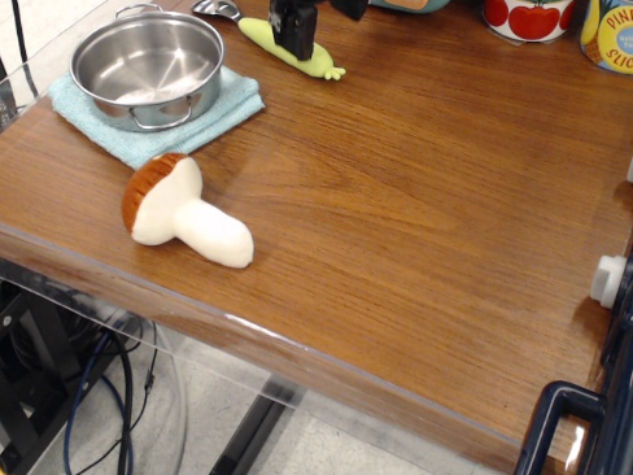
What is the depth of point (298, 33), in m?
0.484
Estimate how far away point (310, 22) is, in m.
0.482
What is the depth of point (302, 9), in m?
0.476
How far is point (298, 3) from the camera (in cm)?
47.4
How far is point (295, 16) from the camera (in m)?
0.476
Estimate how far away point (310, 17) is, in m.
0.478
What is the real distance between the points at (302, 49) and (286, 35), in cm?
1.8
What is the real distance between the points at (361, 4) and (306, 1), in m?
0.062
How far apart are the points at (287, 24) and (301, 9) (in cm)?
1.2
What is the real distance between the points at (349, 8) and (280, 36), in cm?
5.9
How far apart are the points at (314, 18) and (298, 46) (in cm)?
2.1
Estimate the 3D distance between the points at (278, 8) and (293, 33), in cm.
2.4
